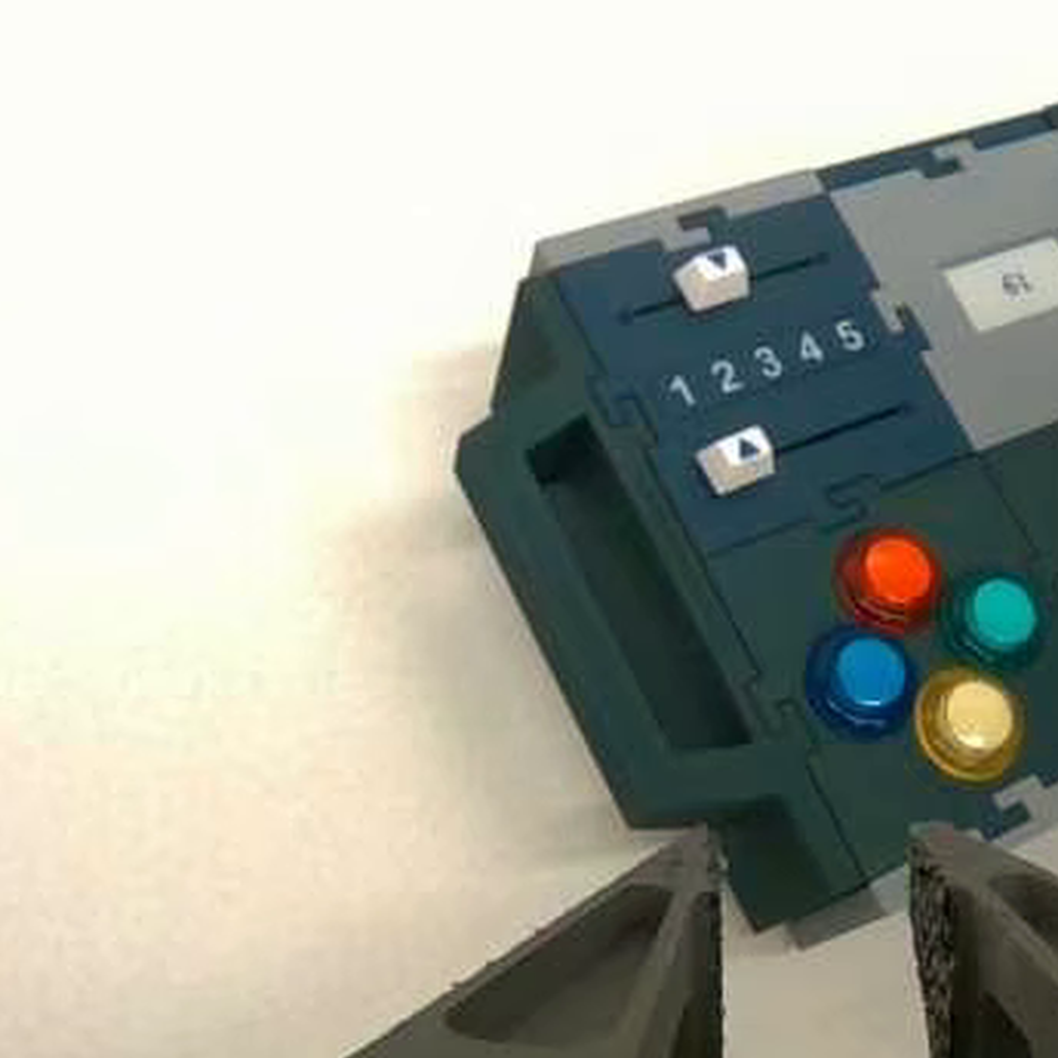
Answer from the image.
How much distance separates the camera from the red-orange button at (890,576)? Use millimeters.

Around 378 mm.

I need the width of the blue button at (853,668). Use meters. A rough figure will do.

Around 0.03 m.

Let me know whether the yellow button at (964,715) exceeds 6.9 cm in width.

Nope.

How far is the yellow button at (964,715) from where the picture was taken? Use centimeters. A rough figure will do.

Around 37 cm.

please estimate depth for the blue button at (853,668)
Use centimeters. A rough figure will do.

Around 36 cm.

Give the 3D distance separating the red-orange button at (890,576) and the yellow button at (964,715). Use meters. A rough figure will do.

Around 0.04 m.

